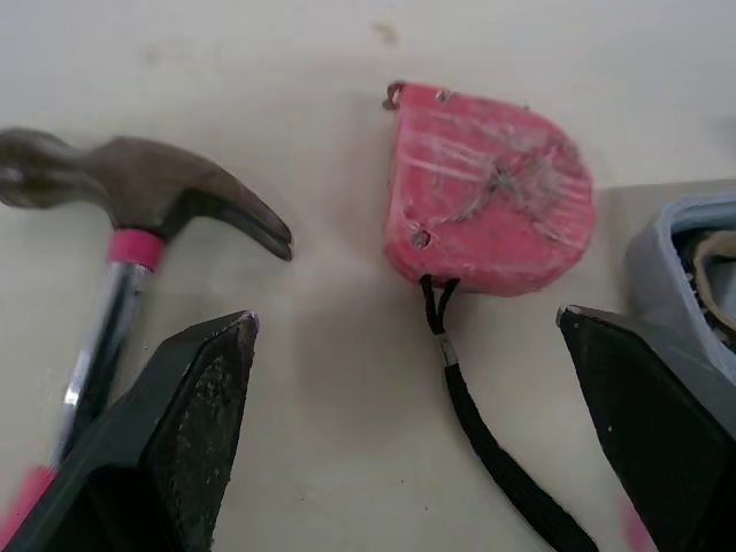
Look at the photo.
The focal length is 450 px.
Q: For this image, determine the depth of the hammer at <151, 196>.
A: 106 millimetres.
Q: How much greater is the camera distance to the point at <146, 314> than to the point at <221, 384>?
A: 30 millimetres.
Q: Can you tell if the tape measure at <489, 196> is more than 70 millimetres away from the camera?
A: Yes.
Q: What depth would a depth sensor at the camera report for the point at <383, 482>?
A: 102 millimetres.
Q: What distance separates the point at <435, 197> from the camera?
A: 118 millimetres.
Q: The point at <107, 207> — depth?
A: 106 millimetres.
Q: If I'm looking through this camera, how far away is the point at <64, 240>?
A: 112 millimetres.
Q: Can you tell if the point at <436, 416> is more than 50 millimetres away from the camera?
A: Yes.
